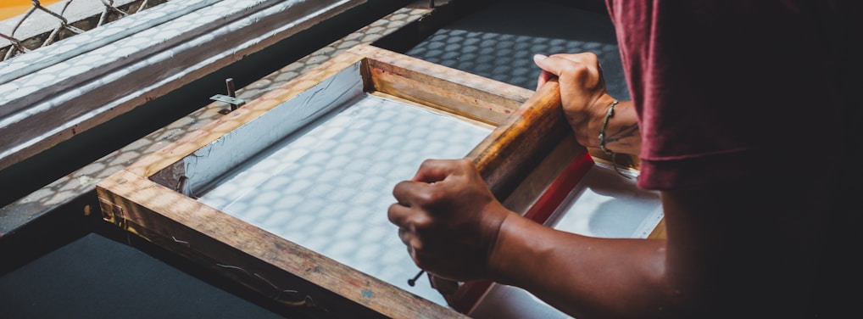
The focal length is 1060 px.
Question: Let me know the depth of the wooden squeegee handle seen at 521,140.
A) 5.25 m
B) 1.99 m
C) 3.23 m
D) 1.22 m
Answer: D

